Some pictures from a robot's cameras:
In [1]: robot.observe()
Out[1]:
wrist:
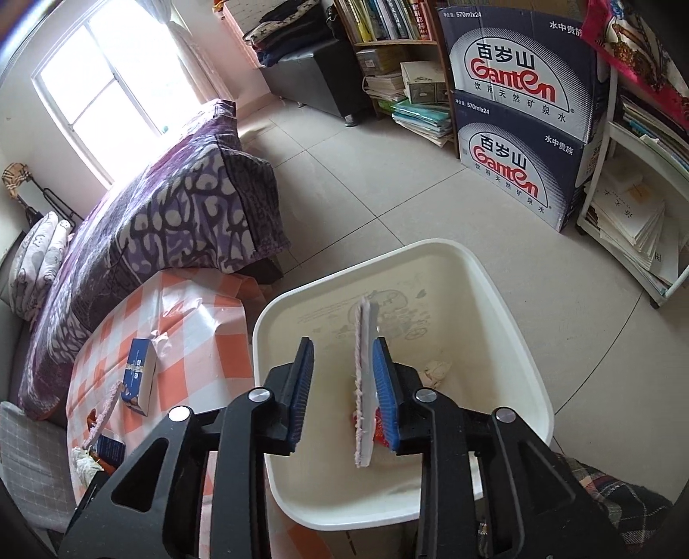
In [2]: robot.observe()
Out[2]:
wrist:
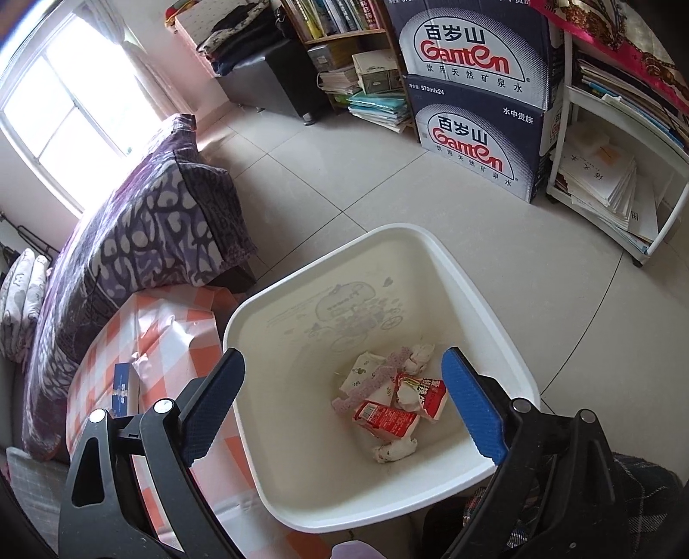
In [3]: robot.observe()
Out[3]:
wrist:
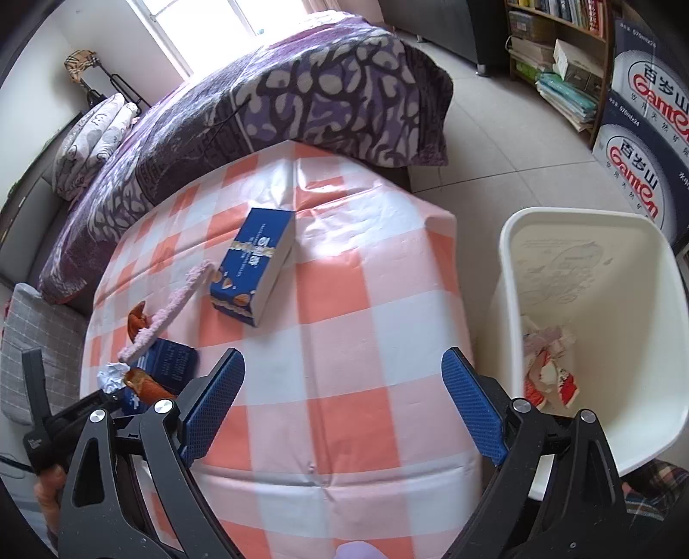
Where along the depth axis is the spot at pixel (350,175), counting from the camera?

274 millimetres.

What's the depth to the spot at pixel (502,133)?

558 millimetres.

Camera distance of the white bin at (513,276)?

159 millimetres.

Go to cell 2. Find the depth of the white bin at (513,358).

148 millimetres.

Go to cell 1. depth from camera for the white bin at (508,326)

175 millimetres.

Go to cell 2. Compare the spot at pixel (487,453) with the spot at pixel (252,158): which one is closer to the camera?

The spot at pixel (487,453).

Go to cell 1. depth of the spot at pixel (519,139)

413 millimetres.

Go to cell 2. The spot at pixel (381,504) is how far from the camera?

139 millimetres.

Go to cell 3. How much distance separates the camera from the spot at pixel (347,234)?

225 millimetres.

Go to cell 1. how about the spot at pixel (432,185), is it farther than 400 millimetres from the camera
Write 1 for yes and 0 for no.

1

